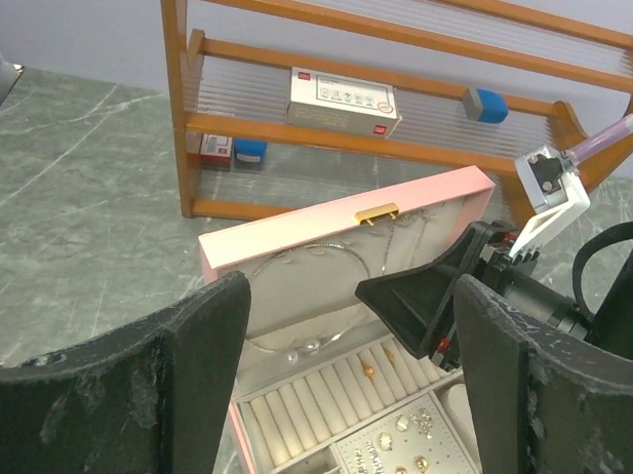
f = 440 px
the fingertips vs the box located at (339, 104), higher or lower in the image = lower
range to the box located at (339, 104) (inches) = 18
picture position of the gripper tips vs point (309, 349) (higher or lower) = higher
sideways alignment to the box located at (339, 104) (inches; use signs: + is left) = 1
